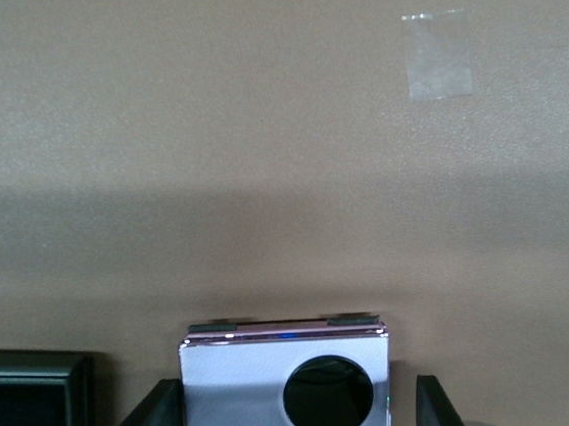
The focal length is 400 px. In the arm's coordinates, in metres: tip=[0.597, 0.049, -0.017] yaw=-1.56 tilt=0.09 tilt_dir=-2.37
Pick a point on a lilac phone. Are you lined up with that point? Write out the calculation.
Lilac phone: at (286, 399)
Spot straight below the gripper: (301, 385)
Gap right in the image ≈ -0.005 m
Gap up in the image ≈ 0.006 m (measured parallel to the ground, though from here the point appears below the landing spot)
Image right, in the arm's axes = (cos(yaw), sin(yaw)) = (cos(-1.56), sin(-1.56)) = (0.011, -1.000)
Image up, in the arm's axes = (-sin(yaw), cos(yaw)) = (1.000, 0.011)
Move = gap right · image right + gap up · image up = -0.005 · (0.011, -1.000) + 0.006 · (1.000, 0.011) = (0.006, 0.005) m
New position = tip + move = (0.597, 0.049) + (0.006, 0.005) = (0.603, 0.054) m
Distance to move = √(0.006² + 0.005²) = 0.008 m
Lined up (within 0.02 m)? 0.008 < 0.02, so yes
